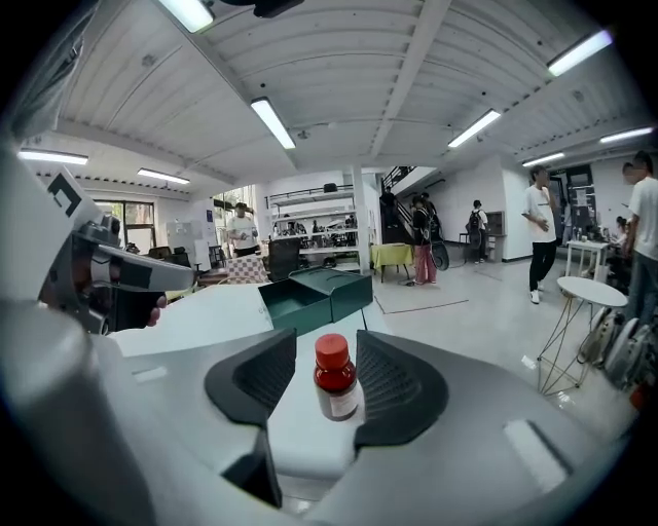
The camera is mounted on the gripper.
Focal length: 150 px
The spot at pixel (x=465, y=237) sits 3.95 m from the camera.
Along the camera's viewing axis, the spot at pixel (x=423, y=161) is 3.33 m out.
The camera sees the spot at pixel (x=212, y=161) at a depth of 2.66 m.
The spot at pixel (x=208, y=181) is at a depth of 3.55 m.
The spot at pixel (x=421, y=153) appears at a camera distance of 3.20 m.
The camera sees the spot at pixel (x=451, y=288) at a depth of 2.11 m.
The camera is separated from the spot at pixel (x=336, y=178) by 7.95 m.
